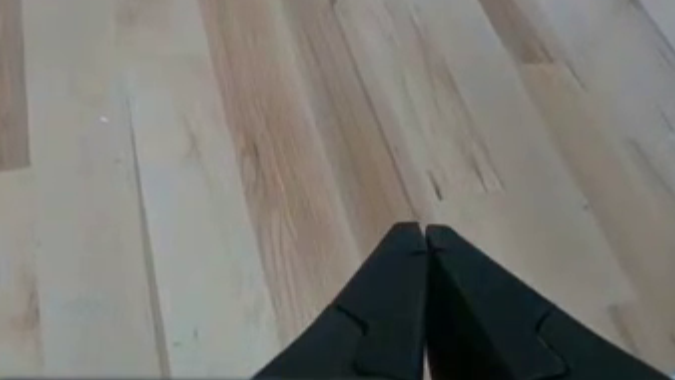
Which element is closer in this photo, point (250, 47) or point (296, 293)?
point (296, 293)

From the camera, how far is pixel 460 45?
0.373 m

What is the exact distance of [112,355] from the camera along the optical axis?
0.813 feet

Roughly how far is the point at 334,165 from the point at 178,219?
7.7 centimetres

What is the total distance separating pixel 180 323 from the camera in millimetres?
259

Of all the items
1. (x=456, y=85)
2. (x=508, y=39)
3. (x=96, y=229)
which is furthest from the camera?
(x=508, y=39)

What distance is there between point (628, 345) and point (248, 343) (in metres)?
0.171

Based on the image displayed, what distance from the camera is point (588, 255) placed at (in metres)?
0.316

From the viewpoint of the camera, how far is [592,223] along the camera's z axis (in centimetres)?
32.7

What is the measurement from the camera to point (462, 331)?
0.078m

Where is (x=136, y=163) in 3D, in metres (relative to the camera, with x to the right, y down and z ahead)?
(-0.088, -0.012, 0.291)

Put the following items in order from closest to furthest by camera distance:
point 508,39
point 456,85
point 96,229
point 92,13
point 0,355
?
point 0,355, point 96,229, point 92,13, point 456,85, point 508,39

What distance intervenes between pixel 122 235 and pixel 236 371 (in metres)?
0.073

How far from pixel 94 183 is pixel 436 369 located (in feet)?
0.737

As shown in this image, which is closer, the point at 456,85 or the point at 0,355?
the point at 0,355

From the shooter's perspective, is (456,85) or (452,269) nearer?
(452,269)

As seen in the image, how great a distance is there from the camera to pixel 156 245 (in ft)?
0.896

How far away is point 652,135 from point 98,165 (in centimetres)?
30.0

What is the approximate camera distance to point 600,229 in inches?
12.83

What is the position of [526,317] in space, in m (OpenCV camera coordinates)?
(0.021, 0.014, 0.072)

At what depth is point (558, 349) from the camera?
0.214 feet

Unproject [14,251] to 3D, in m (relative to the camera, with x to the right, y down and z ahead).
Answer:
(-0.125, 0.023, 0.260)

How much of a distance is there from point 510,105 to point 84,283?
23.4cm
